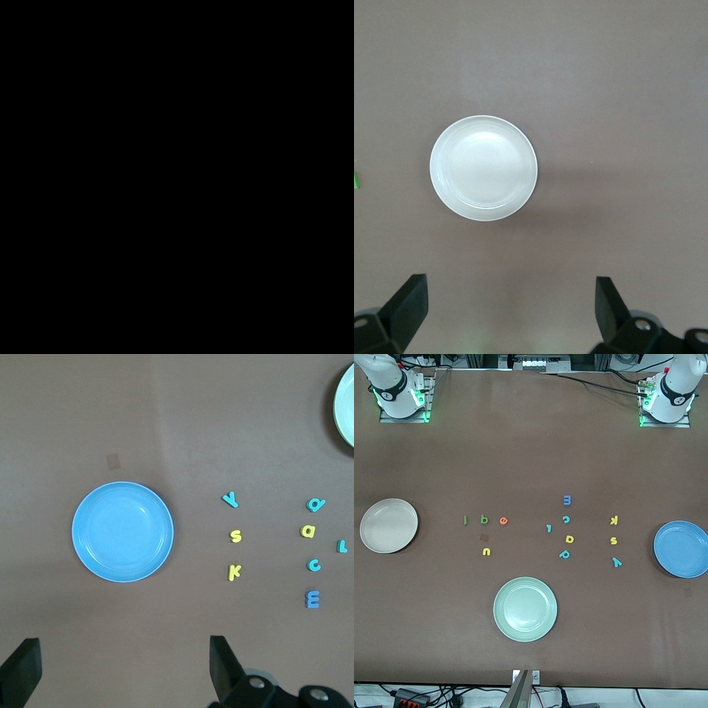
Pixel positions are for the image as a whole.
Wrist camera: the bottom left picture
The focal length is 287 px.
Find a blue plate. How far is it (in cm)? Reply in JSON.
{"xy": [122, 532], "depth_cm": 57.4}
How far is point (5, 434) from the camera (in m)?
0.558
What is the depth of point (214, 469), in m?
0.568
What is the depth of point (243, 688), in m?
0.102
